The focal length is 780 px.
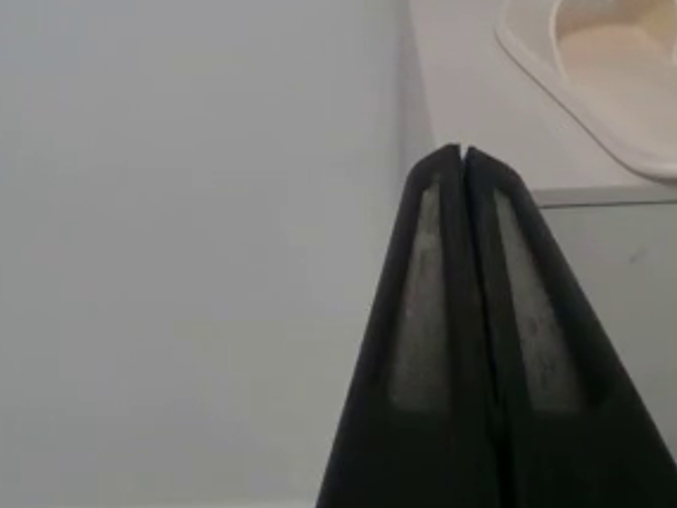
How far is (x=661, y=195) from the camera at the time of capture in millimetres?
367

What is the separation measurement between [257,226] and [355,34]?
214 millimetres

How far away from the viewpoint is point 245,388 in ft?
2.903

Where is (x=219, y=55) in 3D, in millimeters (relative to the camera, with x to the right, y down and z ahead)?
(-99, -165, 639)

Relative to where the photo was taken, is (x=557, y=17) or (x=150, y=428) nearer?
(x=557, y=17)

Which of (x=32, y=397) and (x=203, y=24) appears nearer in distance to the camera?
(x=203, y=24)

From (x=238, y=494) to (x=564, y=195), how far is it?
2.509 feet

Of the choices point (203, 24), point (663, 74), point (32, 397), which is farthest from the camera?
point (32, 397)

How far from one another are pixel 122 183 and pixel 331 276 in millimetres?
220

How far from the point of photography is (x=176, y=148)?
2.268 ft

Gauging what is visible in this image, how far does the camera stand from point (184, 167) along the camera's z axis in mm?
704

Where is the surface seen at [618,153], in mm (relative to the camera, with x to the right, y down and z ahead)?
(140, -51, 374)

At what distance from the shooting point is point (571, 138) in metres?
0.393

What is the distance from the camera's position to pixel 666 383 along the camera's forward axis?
0.459 meters

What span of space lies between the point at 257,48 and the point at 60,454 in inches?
22.65

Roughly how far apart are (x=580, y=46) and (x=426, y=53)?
3.81 inches

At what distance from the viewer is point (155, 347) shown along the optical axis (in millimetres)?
842

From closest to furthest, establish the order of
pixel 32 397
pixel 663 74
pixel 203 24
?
pixel 663 74 → pixel 203 24 → pixel 32 397

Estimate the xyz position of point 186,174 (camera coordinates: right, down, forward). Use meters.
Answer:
(-0.138, -0.073, 0.709)

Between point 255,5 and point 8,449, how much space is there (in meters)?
0.623

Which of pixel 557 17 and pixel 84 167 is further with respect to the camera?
pixel 84 167

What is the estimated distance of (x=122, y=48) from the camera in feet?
2.077

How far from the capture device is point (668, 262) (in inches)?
15.52
